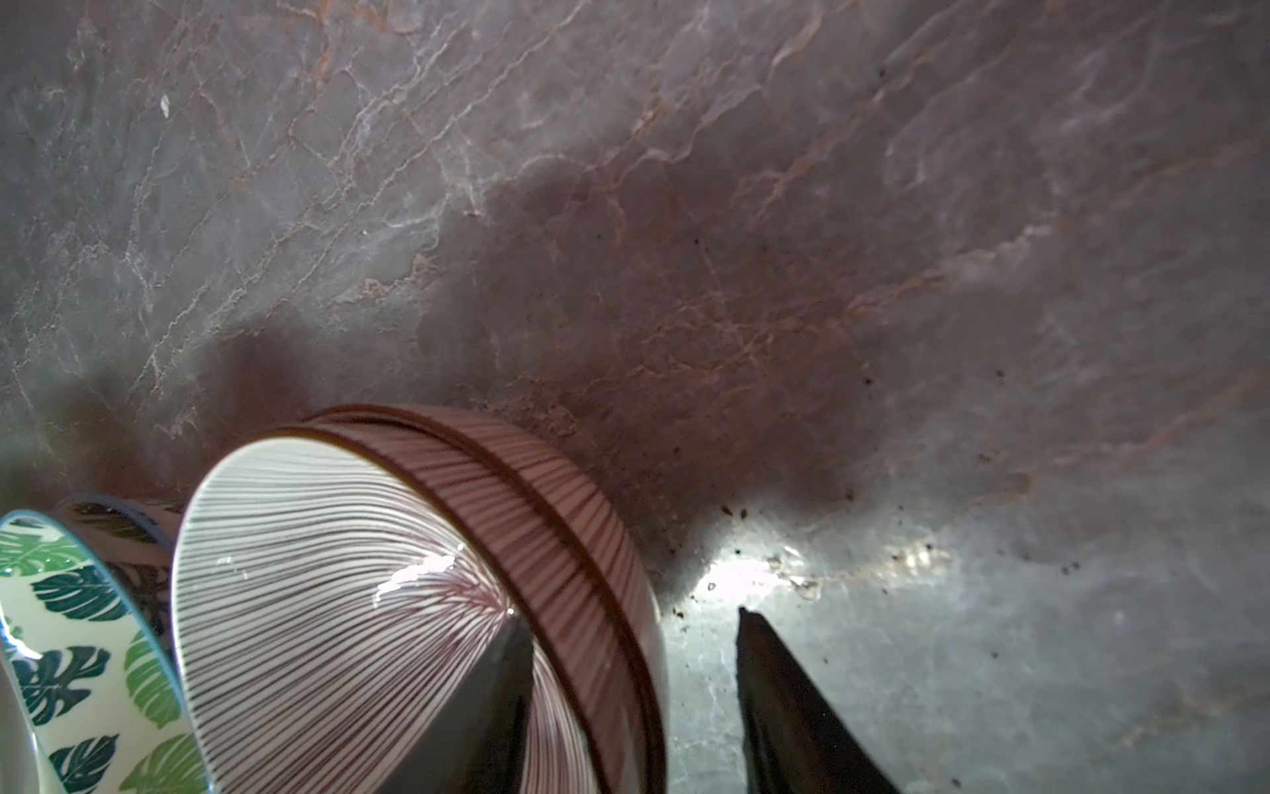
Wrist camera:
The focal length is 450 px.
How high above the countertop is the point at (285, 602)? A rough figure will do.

5cm

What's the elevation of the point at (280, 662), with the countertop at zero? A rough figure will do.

5cm

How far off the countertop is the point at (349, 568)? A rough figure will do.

4cm

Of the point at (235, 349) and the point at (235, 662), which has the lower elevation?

the point at (235, 349)

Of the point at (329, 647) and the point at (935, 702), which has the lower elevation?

the point at (935, 702)

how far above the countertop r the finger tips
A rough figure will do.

4cm

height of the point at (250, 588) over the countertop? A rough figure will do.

6cm

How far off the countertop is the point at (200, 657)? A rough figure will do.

6cm

